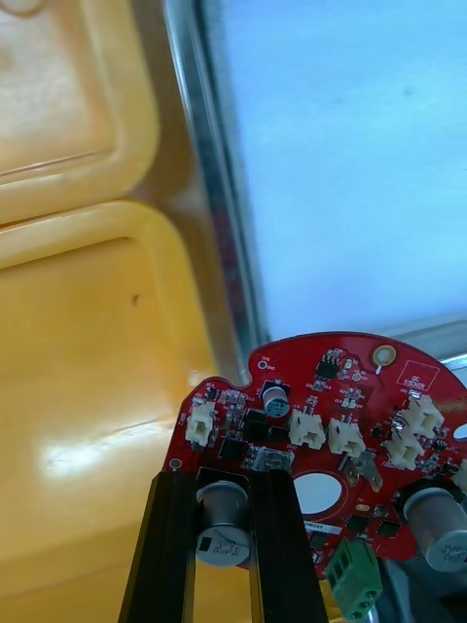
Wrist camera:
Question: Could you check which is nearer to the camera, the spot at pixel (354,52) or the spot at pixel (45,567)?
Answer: spot at pixel (354,52)

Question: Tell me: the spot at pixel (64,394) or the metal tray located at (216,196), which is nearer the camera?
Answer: metal tray located at (216,196)

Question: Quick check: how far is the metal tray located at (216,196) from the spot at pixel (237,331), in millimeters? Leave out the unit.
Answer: 84

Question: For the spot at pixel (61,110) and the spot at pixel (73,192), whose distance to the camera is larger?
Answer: spot at pixel (61,110)

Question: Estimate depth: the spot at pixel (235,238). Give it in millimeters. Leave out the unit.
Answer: 223

